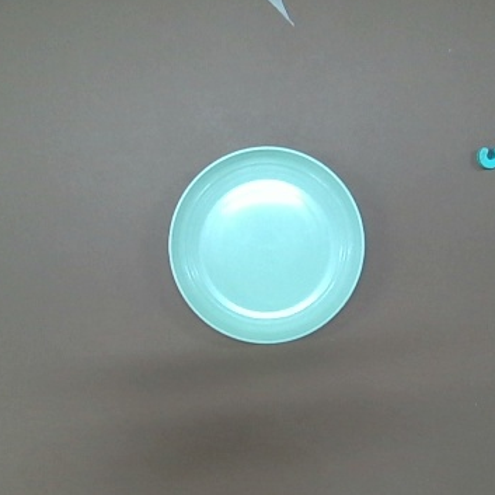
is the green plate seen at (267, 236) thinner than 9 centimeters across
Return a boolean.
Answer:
False
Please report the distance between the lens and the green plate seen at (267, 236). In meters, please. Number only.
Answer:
0.564
